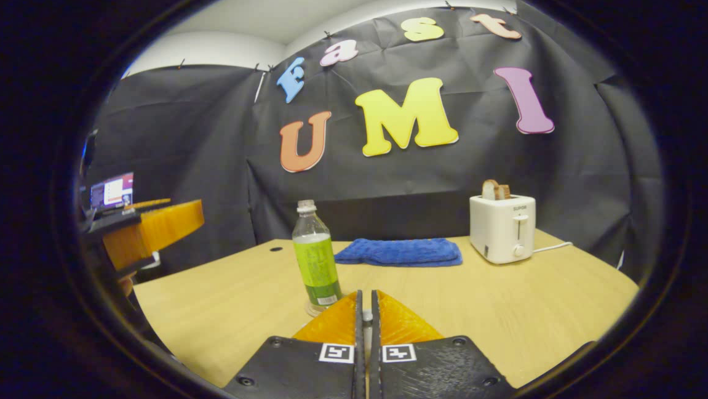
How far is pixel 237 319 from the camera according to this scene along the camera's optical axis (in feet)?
0.805

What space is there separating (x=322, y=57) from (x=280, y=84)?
1.106 feet

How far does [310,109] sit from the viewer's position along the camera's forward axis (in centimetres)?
88.0

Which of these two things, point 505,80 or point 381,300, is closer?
point 381,300

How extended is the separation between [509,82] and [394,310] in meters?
0.764

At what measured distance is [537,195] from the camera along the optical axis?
43.1 cm

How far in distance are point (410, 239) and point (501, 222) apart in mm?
376

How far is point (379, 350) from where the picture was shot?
0.064 metres

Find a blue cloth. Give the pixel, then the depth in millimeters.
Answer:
(399,252), 528 millimeters

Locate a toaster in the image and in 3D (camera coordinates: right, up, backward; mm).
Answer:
(502,227), at (315, -66, -331)

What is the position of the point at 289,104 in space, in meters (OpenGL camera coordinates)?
(-0.373, 0.601, -0.958)

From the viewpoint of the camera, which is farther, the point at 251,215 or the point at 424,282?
the point at 251,215

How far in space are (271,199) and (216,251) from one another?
17.62 inches

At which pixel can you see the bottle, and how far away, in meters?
[315,258], 0.283 meters

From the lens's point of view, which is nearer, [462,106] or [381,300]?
[381,300]

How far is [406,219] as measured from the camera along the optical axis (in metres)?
0.673

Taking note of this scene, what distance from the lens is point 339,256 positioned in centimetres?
56.2

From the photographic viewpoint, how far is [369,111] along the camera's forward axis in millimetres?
717

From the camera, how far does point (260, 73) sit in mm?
1068

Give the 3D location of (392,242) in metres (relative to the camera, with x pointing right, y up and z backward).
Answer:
(0.122, -0.159, -0.617)
